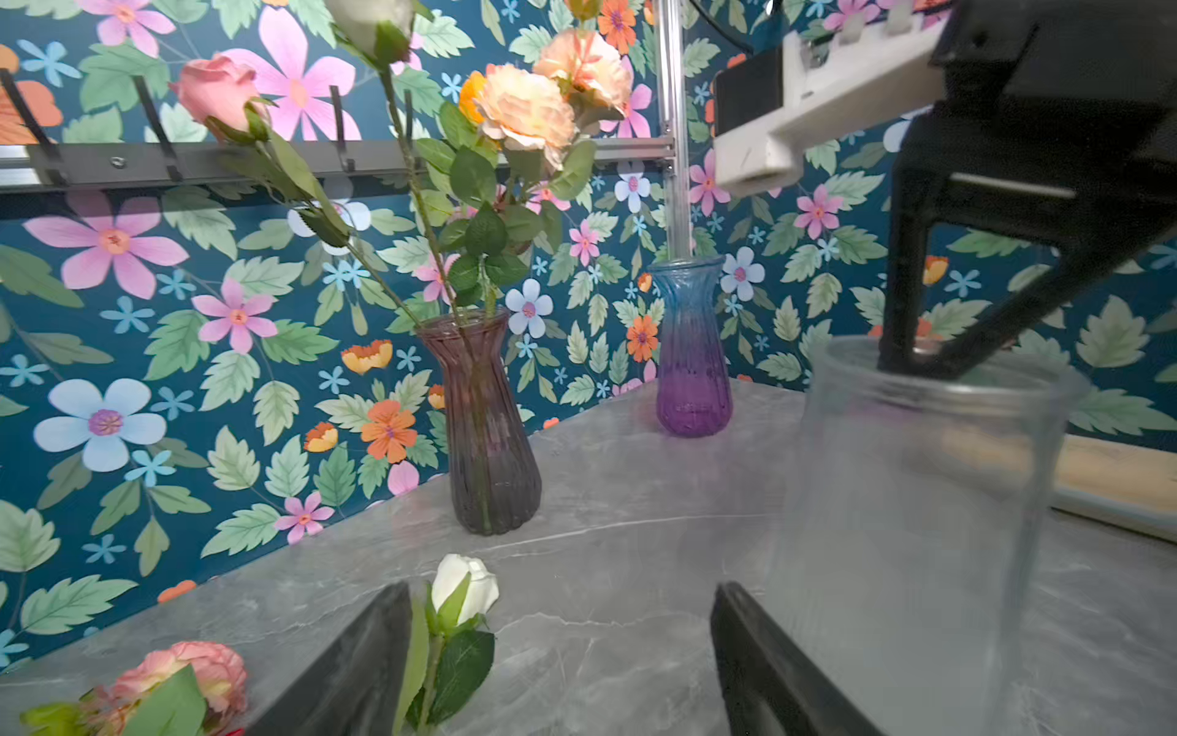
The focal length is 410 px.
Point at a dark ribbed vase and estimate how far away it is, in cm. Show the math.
Pixel: (488, 433)
Endpoints: (459, 312), (507, 531)
Size in the image = √((507 − 459)² + (531 − 312)²) = 224 px
True size ≈ 22.1 cm
Depth = focal length × true size / size in the image = 410 × 22.1 / 224 = 40.5 cm
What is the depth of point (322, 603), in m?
0.389
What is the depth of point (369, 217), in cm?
52.2
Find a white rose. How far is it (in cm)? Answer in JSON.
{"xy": [464, 586], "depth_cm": 32.2}
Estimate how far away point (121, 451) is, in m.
0.419
